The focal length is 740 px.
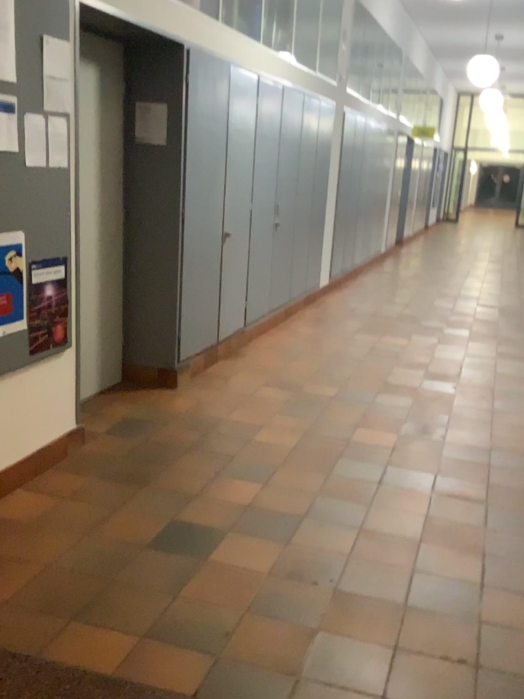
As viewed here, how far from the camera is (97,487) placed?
11.1 feet

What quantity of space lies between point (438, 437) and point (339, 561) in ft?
5.21

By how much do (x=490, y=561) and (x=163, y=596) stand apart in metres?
1.30

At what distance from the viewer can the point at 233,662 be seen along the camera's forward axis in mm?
2241

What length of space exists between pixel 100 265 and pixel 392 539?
254cm

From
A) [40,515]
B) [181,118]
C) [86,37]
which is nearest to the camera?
[40,515]

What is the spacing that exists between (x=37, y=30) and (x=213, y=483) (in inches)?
83.0

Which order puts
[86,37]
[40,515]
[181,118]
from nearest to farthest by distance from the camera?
[40,515] → [86,37] → [181,118]

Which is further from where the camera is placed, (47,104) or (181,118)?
(181,118)

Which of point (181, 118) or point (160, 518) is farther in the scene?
point (181, 118)

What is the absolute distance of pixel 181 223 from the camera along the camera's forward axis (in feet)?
15.5

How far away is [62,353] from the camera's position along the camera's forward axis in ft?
11.7

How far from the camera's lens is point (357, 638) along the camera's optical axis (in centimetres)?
239

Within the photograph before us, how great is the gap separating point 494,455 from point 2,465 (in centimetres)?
253

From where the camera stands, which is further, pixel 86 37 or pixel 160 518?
pixel 86 37

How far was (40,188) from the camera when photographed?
320 centimetres

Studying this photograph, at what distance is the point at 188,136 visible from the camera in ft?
15.2

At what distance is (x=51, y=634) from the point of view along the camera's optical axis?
2327mm

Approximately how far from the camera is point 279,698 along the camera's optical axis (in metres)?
2.10

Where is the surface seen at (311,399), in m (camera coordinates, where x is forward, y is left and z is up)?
(4.80, -0.32, -0.32)

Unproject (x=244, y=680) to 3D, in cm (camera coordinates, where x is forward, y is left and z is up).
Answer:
(217, 5, -96)

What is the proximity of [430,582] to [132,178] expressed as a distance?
3145mm

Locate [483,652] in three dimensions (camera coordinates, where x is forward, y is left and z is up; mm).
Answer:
(2355, -706, -965)
